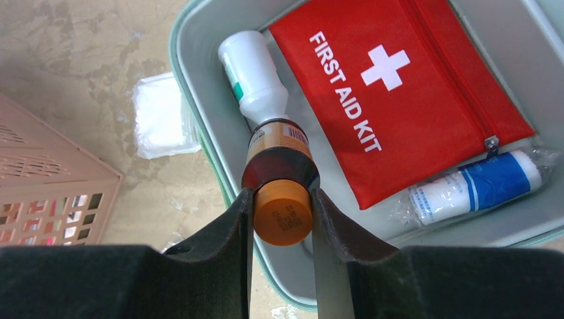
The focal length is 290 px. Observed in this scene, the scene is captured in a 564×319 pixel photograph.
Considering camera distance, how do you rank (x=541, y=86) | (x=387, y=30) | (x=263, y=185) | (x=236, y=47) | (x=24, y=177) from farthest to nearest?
(x=24, y=177)
(x=236, y=47)
(x=387, y=30)
(x=541, y=86)
(x=263, y=185)

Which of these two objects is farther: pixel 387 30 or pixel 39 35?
pixel 39 35

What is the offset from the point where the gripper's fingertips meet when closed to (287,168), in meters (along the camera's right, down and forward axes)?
(0.002, -0.013, -0.004)

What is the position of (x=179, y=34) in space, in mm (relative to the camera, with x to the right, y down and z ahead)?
(-87, -105, 231)

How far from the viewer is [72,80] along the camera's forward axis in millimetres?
386

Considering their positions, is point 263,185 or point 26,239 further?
point 26,239

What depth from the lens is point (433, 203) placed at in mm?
210

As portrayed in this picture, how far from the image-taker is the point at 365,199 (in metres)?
0.239

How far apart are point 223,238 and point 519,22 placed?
205mm

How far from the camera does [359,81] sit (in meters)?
0.234

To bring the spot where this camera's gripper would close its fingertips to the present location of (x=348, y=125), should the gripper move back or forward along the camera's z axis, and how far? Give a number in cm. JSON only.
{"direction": "forward", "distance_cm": 8.9}

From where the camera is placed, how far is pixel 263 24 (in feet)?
0.919

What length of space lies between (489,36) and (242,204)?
0.710 ft

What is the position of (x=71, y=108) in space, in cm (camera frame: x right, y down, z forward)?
(-29.3, -7.6, 38.7)

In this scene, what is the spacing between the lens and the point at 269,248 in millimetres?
216

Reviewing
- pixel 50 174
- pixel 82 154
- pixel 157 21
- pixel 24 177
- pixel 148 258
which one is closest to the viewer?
pixel 148 258

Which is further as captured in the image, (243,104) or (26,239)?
(26,239)

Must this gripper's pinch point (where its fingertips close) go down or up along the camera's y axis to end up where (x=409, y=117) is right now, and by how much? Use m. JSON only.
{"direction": "up", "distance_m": 0.051}

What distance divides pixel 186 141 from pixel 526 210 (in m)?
0.299

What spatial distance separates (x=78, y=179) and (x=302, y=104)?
0.253 metres

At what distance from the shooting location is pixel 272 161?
0.149 m

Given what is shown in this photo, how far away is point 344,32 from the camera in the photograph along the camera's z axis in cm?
23.9

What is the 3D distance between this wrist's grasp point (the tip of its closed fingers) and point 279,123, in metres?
0.052

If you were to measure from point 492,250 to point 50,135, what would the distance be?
19.03 inches

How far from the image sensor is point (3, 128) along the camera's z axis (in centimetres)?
33.9

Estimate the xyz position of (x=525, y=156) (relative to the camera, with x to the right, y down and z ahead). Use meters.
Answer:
(0.161, -0.005, 0.194)

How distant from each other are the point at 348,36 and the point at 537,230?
0.186 meters
